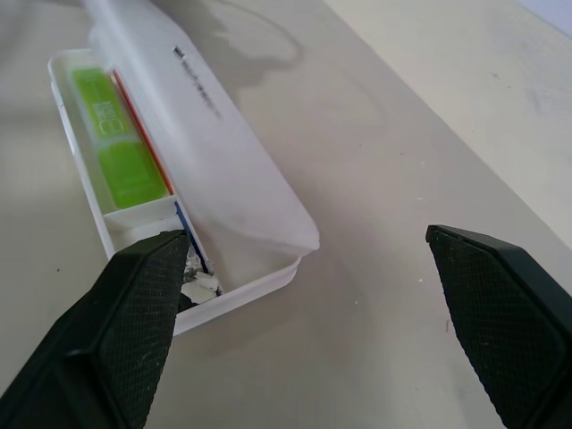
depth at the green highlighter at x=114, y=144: 196 mm.
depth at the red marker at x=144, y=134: 201 mm.
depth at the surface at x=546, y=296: 62 mm.
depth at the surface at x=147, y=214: 177 mm.
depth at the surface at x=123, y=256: 75 mm.
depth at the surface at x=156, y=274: 78 mm.
